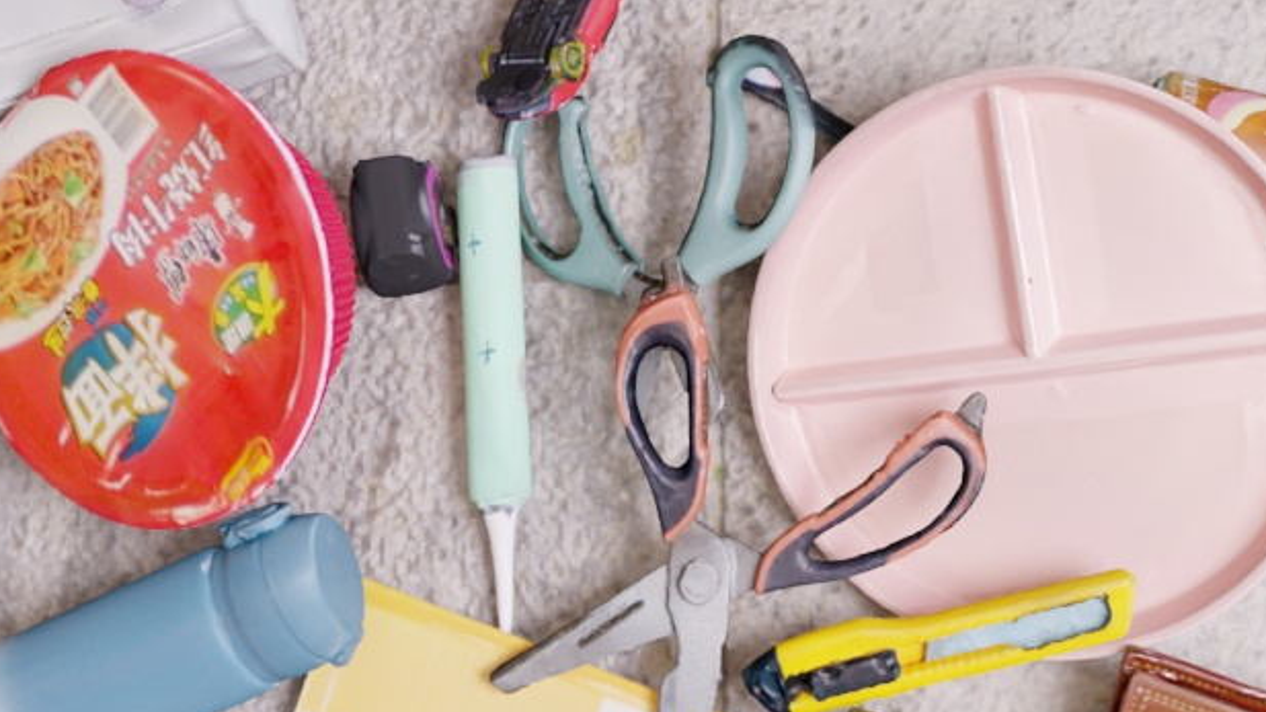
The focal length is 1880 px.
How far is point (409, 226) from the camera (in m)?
0.768
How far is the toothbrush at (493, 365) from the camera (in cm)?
78.0
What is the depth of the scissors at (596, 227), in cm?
76.6
